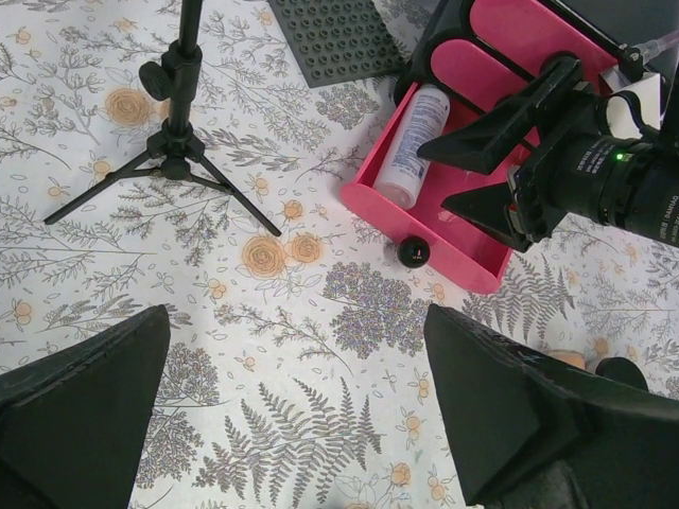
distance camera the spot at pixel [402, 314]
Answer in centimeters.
44.0 centimeters
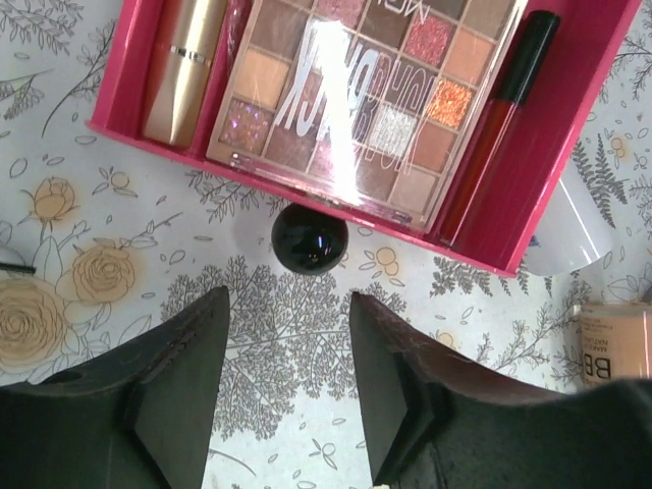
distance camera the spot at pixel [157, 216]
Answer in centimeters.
20.2 centimeters
